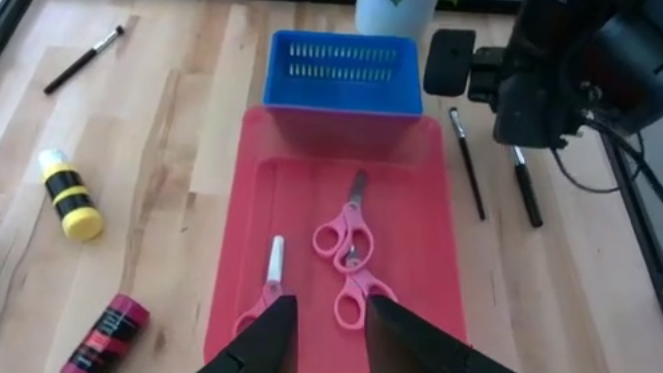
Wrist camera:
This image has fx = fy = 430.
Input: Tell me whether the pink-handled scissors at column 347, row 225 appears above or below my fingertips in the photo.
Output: Above
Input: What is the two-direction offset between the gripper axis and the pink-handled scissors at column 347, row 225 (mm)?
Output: 40 millimetres to the right, 75 millimetres down
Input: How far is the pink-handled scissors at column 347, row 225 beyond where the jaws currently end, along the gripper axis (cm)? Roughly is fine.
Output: 29 centimetres
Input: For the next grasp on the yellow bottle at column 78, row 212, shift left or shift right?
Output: Left
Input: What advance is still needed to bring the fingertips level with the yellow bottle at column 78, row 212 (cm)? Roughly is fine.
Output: 28 centimetres
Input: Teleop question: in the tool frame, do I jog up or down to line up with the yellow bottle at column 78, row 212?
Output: Down
